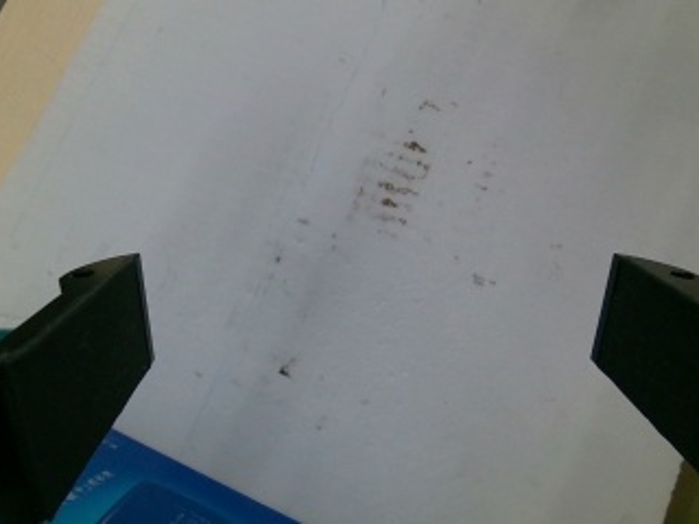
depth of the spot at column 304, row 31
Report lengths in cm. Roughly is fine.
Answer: approx. 35 cm
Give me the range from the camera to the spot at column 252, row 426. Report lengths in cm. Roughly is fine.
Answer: approx. 31 cm
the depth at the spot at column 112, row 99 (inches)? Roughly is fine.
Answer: approx. 13 in
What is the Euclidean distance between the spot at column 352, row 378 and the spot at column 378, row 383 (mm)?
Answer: approx. 18 mm
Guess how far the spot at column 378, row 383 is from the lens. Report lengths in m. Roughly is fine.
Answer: approx. 0.31 m
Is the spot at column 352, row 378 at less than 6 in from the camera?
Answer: no
